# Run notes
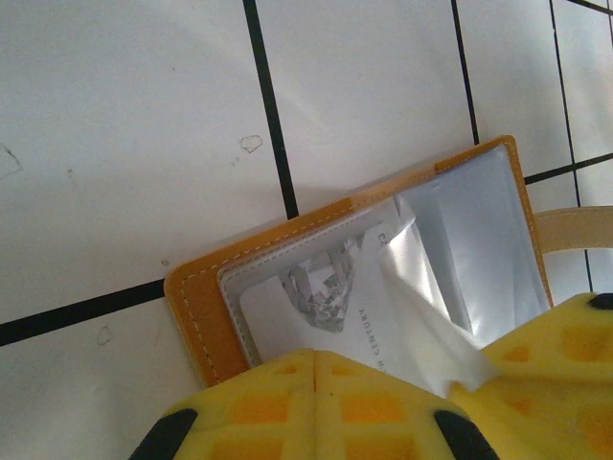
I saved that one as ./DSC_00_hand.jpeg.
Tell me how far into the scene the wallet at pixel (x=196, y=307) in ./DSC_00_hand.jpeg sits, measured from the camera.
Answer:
Looks like 8.7 cm.
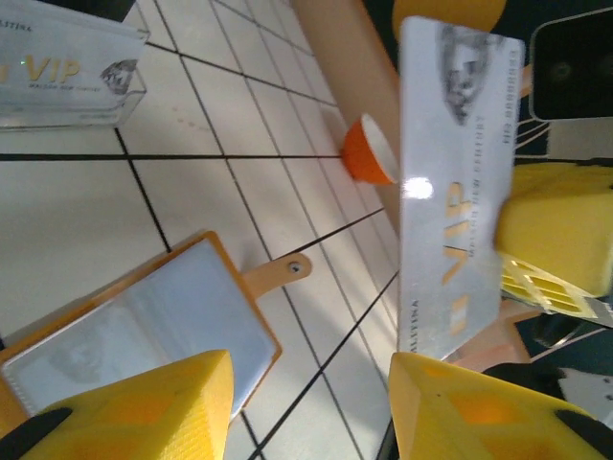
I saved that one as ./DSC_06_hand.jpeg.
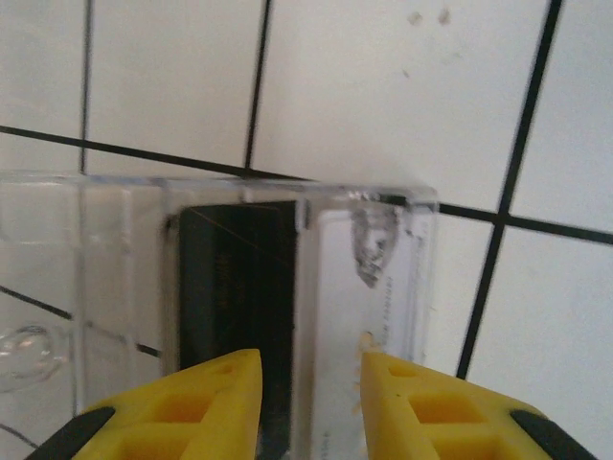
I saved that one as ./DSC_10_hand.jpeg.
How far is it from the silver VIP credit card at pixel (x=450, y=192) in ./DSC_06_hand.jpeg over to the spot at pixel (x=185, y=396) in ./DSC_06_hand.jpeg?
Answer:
Straight line: 7.6 cm.
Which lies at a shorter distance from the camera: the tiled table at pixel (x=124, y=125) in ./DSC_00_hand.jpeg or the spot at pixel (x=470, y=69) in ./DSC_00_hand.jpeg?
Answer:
Closer: the tiled table at pixel (x=124, y=125) in ./DSC_00_hand.jpeg
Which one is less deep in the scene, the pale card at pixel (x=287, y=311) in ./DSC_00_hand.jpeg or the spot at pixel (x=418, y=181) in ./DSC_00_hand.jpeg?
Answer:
Closer: the pale card at pixel (x=287, y=311) in ./DSC_00_hand.jpeg
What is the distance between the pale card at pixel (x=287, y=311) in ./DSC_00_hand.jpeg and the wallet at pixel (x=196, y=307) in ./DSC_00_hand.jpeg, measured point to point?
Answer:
Straight line: 2.4 cm.
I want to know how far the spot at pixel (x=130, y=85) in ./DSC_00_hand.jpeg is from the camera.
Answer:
Its depth is about 8.2 cm.
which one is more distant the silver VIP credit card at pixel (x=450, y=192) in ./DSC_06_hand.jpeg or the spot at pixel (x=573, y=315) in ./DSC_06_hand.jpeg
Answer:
The spot at pixel (x=573, y=315) in ./DSC_06_hand.jpeg is the farther one.
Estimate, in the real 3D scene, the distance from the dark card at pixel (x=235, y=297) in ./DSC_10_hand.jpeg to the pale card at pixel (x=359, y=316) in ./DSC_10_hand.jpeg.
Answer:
4.0 cm
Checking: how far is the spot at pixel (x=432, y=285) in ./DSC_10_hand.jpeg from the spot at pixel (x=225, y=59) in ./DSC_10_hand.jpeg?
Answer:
Approximately 12.4 cm.
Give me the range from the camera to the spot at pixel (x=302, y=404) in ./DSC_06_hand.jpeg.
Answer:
I'd say 28.3 cm.
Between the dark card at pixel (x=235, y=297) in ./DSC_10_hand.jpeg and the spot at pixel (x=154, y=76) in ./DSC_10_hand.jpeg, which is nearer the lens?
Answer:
That would be the dark card at pixel (x=235, y=297) in ./DSC_10_hand.jpeg.
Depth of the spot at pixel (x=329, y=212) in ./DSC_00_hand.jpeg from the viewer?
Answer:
The depth is 10.9 cm.
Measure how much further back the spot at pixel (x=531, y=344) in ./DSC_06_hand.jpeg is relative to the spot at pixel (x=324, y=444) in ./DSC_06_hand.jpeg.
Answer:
About 37.0 cm further away.
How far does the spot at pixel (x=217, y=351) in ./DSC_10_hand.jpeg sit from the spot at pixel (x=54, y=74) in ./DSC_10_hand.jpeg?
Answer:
Somewhere around 19.1 cm.
